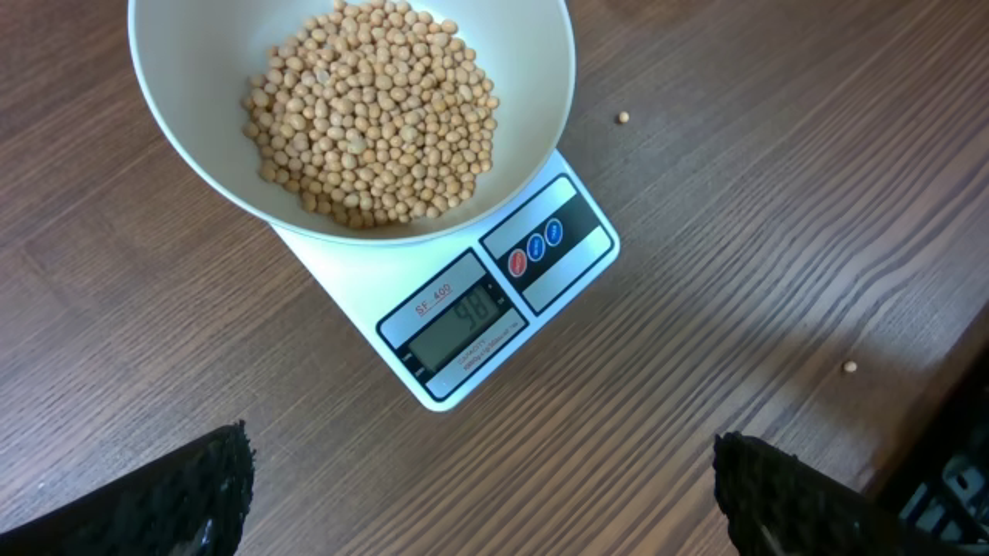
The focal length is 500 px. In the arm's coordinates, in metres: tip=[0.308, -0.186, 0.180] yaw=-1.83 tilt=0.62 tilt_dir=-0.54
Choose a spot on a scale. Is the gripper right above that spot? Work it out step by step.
Scale: pixel (448, 300)
Where the gripper would land: (428, 387)
Gap right in the picture: about 0.009 m
Gap up in the picture: about 0.047 m
Picture right, in the arm's axes = (cos(yaw), sin(yaw)) = (cos(-1.83), sin(-1.83)) = (-0.256, -0.967)
Picture up, in the arm's axes = (-sin(yaw), cos(yaw)) = (0.967, -0.256)
Move = gap right * picture right + gap up * picture up = 0.009 * (-0.256, -0.967) + 0.047 * (0.967, -0.256) = (0.043, -0.021) m
New position = tip + move = (0.308, -0.186) + (0.043, -0.021) = (0.351, -0.207) m
Length of the move = sqrt(0.043^2 + (-0.021)^2) = 0.048 m
Lined up (within 0.02 m)? 0.048 >= 0.02, so no
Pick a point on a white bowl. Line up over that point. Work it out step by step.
White bowl: pixel (201, 39)
Where the gripper would land: (428, 387)
Gap right in the picture: about -0.102 m
Gap up in the picture: about 0.147 m
Picture right, in the arm's axes = (cos(yaw), sin(yaw)) = (cos(-1.83), sin(-1.83)) = (-0.256, -0.967)
Picture up, in the arm's axes = (-sin(yaw), cos(yaw)) = (0.967, -0.256)
Move = gap right * picture right + gap up * picture up = -0.102 * (-0.256, -0.967) + 0.147 * (0.967, -0.256) = (0.168, 0.061) m
New position = tip + move = (0.308, -0.186) + (0.168, 0.061) = (0.476, -0.125) m
Length of the move = sqrt(0.168^2 + 0.061^2) = 0.179 m
Already lined up (within 0.02 m)? 0.179 >= 0.02, so no
